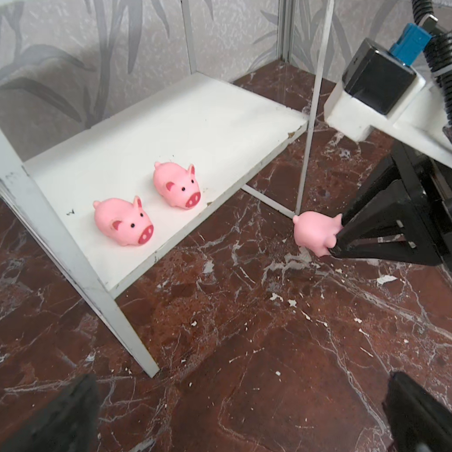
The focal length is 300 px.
- Would pulling the pink pig to the right bring it closer to the centre of the photo?
= no
- On which side should I place a label so it stays clear of the pink pig, right or left?
= left
